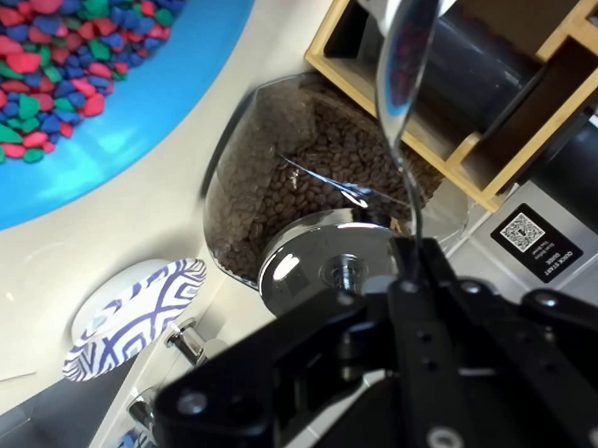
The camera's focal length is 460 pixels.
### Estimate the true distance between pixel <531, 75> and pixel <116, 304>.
Approx. 359 millimetres

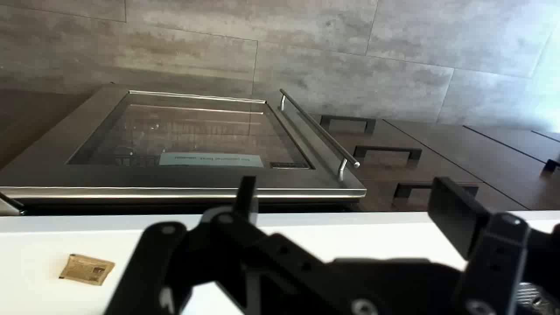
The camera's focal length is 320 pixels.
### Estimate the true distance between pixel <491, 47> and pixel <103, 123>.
Approx. 1520 millimetres

